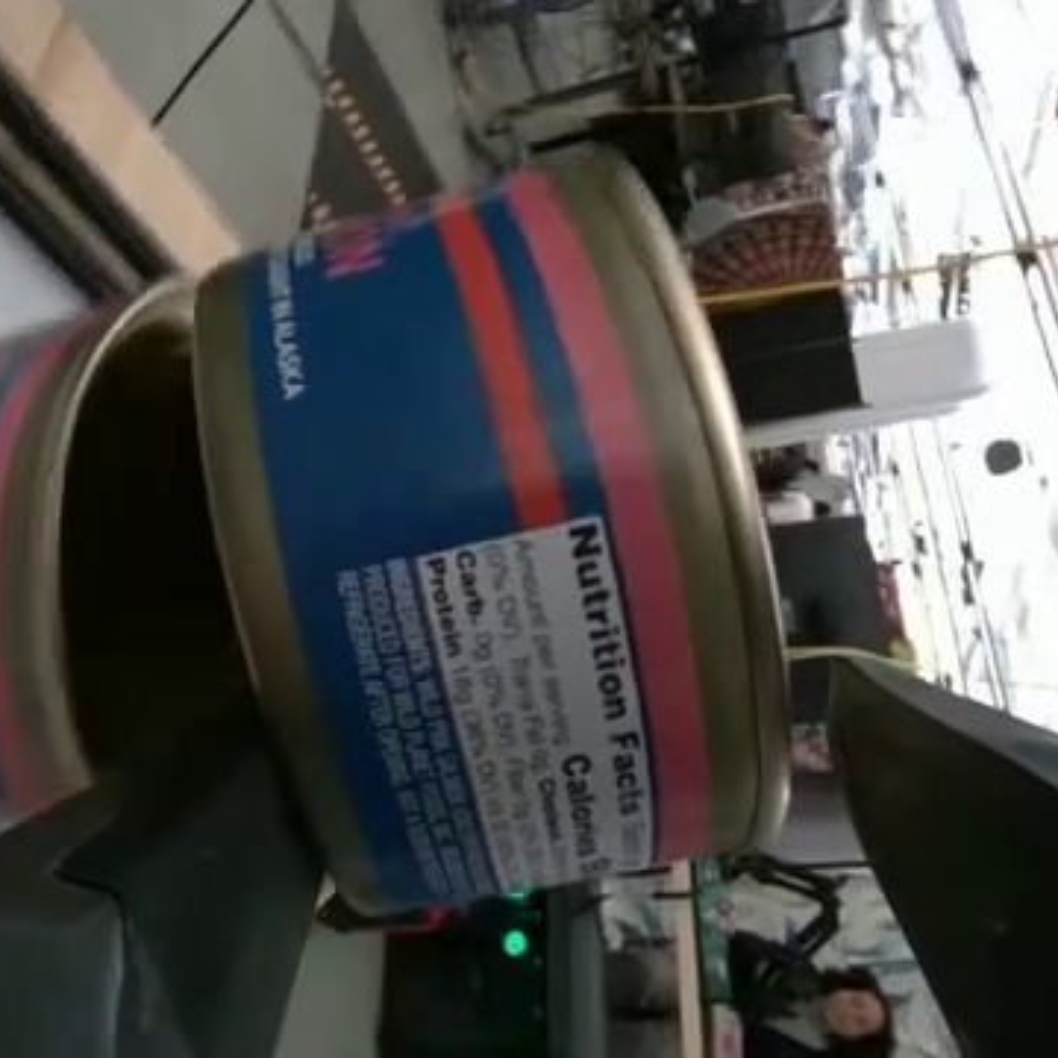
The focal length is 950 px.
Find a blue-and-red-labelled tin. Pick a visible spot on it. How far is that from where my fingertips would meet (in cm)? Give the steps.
Where the fingertips would meet: at (609, 695), depth: about 10.9 cm
Blue-and-red-labelled tin: at (489, 509), depth: about 7.9 cm
Ahead = object depth - fingertip depth = 7.9 - 10.9 = -3.0 cm
Right of the fingertips: about -1.3 cm
Down from the fingertips: about -2.1 cm
Straight-line distance = sqrt(ahead^2 + right^2 + down^2) = sqrt((-3.0)^2 + (-1.3)^2 + (-2.1)^2) = 3.9 cm
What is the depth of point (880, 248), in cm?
469.5
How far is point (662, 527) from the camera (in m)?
0.080
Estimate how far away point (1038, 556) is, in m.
3.921
